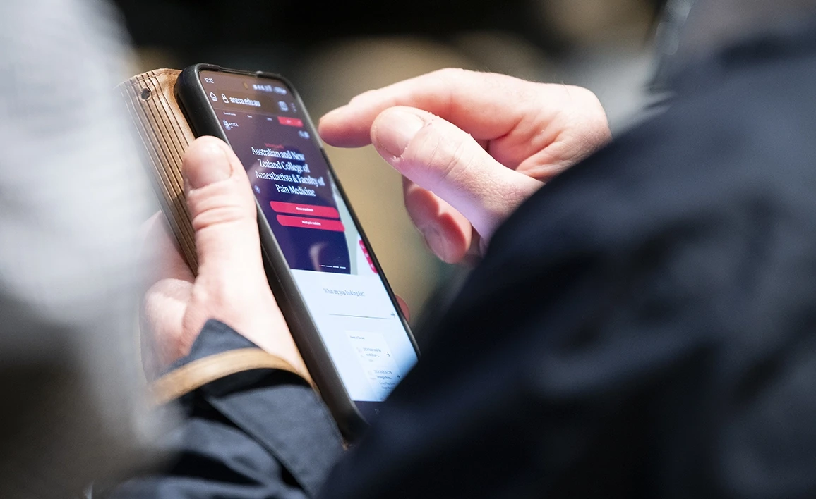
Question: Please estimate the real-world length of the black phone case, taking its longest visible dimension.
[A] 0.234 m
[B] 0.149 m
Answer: B

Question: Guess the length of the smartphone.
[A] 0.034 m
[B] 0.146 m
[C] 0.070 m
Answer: B

